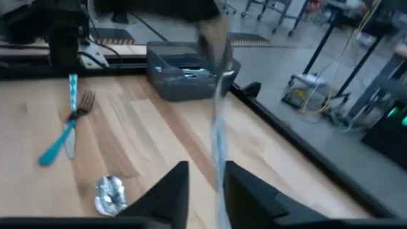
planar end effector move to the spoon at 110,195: left 10.2 cm, down 11.7 cm
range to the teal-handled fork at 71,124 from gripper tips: 33.9 cm
